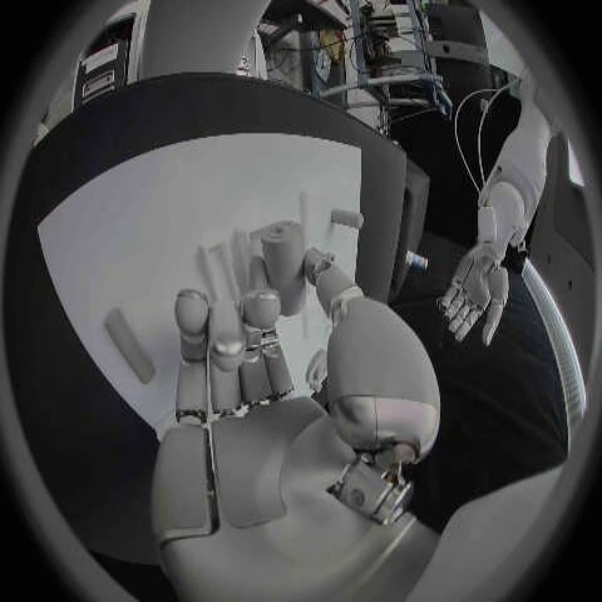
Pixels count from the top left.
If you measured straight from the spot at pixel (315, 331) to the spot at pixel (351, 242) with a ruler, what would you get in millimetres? ~144mm
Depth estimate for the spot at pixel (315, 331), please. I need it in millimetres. ~282mm
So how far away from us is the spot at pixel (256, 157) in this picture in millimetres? ~124mm
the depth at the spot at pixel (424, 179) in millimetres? ~1047mm
